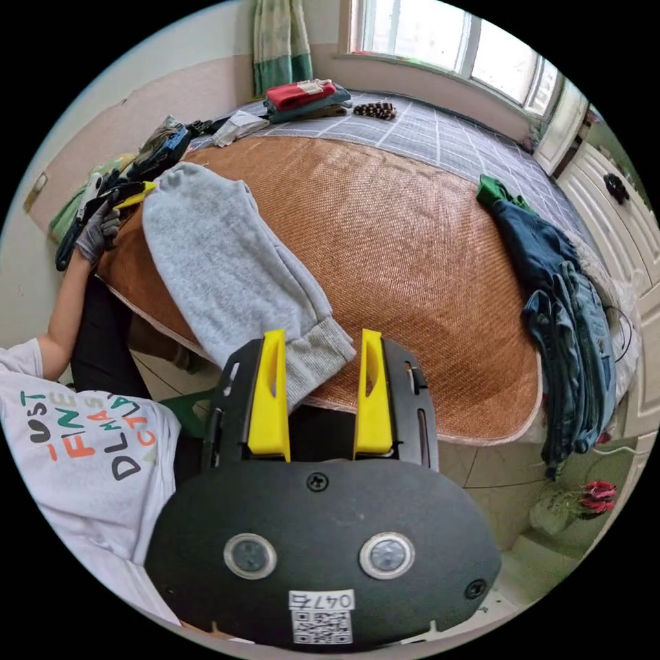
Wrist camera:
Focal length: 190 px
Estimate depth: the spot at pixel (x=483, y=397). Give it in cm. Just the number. 22.7
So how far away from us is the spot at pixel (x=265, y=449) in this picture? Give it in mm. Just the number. 60
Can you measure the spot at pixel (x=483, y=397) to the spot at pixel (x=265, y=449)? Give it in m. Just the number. 0.305
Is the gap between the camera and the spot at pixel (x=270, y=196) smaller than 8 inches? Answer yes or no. no
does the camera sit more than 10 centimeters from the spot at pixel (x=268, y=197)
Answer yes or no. yes
